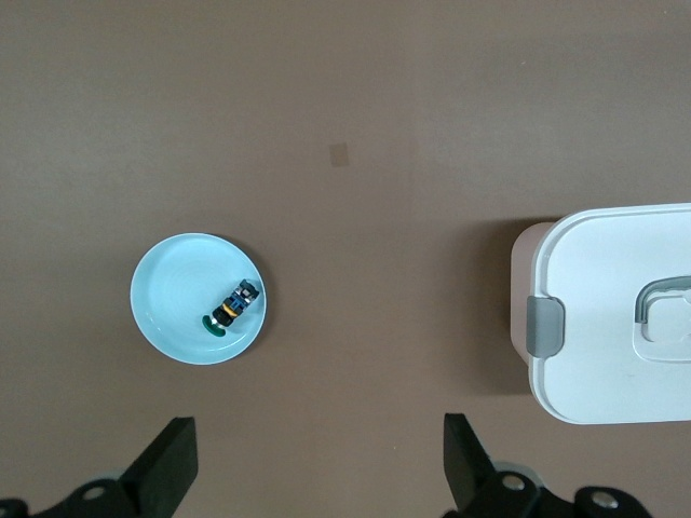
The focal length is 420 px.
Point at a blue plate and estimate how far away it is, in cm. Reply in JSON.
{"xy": [186, 275], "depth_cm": 58.0}
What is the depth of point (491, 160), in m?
0.560
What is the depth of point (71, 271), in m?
0.581
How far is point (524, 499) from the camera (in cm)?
9.7
